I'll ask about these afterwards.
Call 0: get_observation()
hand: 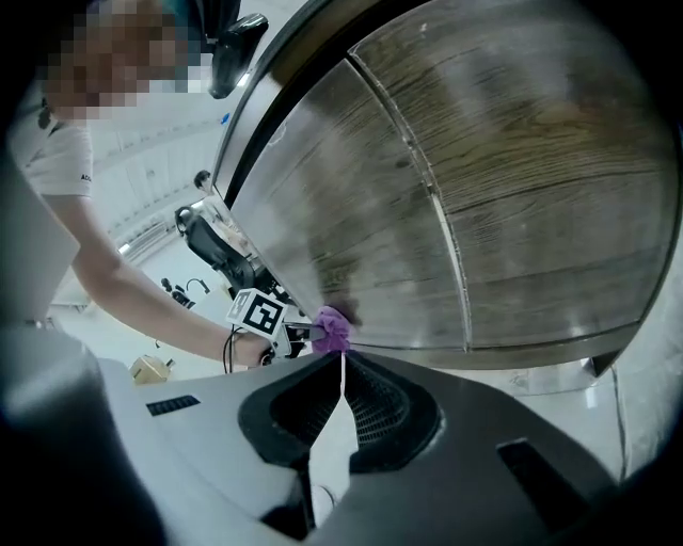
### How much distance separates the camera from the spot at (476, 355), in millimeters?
232 mm.

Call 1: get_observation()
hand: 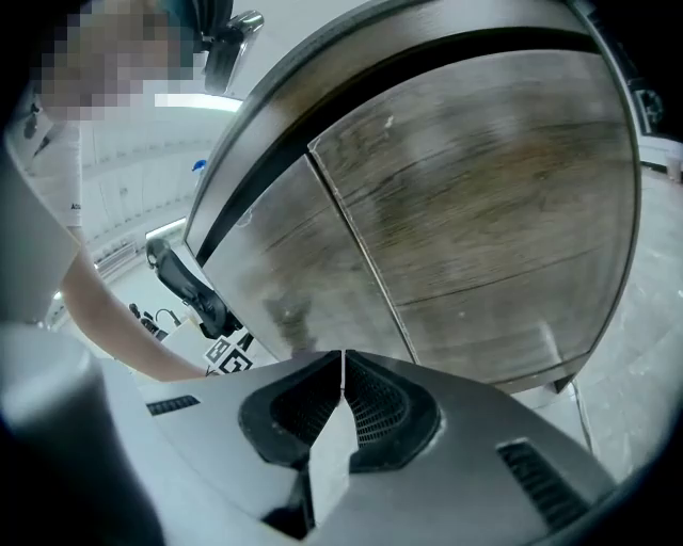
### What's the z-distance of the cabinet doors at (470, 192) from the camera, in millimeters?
104 mm.

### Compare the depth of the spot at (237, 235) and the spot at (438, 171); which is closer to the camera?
The spot at (438, 171).

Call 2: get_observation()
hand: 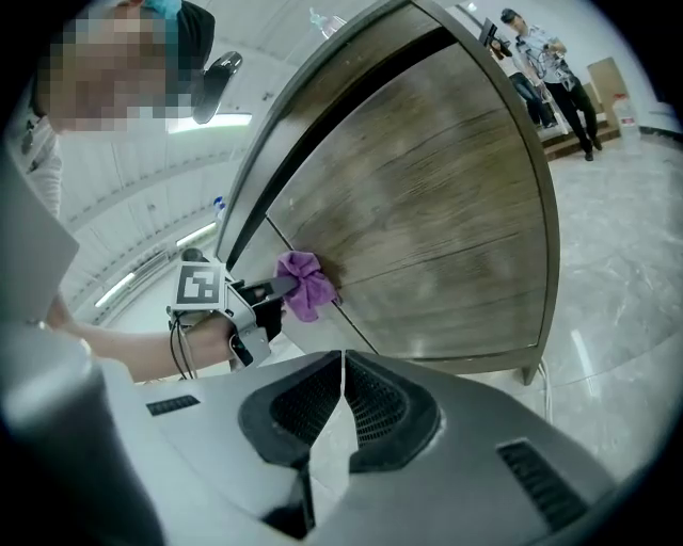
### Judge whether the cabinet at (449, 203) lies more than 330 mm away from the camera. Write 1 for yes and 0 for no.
0

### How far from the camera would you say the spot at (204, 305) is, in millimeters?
153 mm.

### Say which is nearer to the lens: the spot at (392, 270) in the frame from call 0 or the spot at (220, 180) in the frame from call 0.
The spot at (392, 270) in the frame from call 0.

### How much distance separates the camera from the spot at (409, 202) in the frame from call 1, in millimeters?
127 mm.

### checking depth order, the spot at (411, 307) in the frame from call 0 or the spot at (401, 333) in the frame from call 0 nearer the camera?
The spot at (411, 307) in the frame from call 0.

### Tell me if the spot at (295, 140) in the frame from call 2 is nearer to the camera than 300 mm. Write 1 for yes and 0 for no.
1

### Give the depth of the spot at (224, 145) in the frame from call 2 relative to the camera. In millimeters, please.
1957 mm.

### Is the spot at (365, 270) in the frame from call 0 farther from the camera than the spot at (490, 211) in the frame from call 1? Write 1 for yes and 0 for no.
1

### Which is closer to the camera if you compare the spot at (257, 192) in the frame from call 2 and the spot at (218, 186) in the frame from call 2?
The spot at (257, 192) in the frame from call 2.

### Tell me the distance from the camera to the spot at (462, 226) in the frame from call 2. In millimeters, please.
152 mm.

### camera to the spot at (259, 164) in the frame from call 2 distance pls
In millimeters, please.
212 mm.

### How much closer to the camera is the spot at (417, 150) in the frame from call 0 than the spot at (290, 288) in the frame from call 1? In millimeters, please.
112 mm.

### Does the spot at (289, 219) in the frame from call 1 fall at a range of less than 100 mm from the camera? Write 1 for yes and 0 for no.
0

